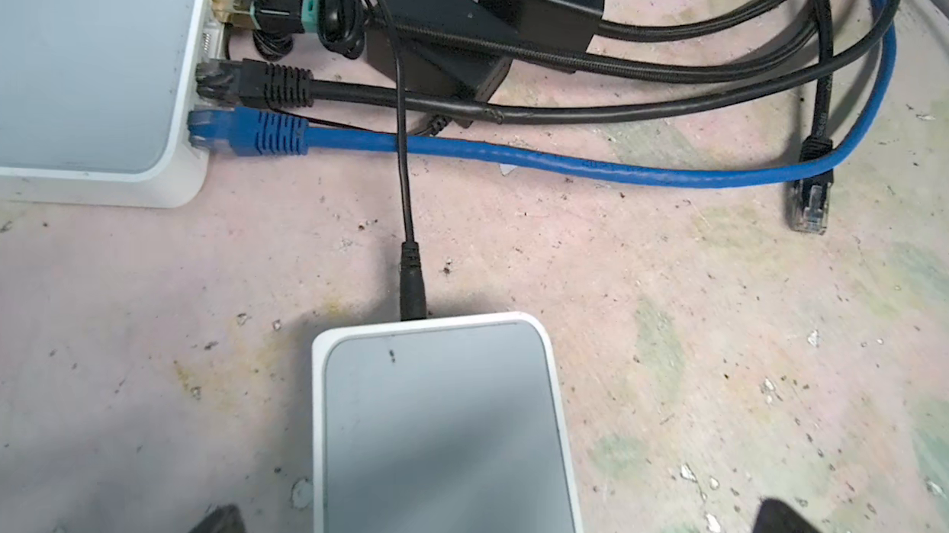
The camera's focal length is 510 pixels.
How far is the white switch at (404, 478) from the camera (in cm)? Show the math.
True span ≈ 7.0 cm
Endpoints: (313, 480), (573, 477)
Span in pixels = √((573 − 313)² + (480 − 477)²) = 260 px
Depth = focal length × true span ÷ span in pixels = 510 × 7.0 ÷ 260 = 13.7 cm
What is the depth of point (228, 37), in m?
0.186
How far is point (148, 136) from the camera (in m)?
0.152
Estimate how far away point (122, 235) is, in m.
0.166
